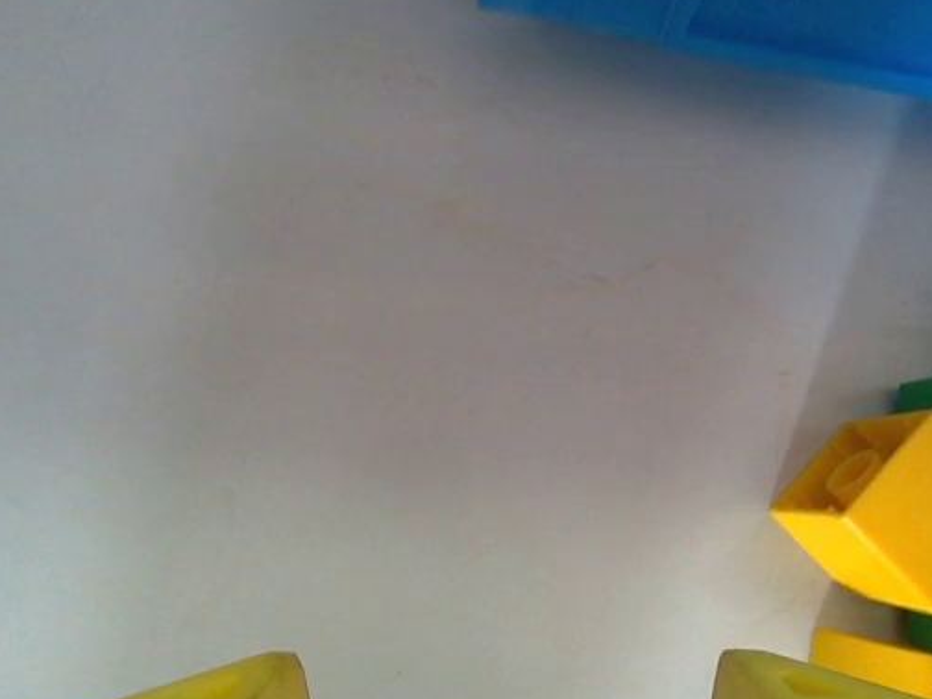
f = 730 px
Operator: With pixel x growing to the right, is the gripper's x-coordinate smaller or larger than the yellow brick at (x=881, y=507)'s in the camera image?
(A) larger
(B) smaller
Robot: (B) smaller
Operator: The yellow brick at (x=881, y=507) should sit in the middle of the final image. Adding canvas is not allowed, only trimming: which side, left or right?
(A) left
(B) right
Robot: (A) left
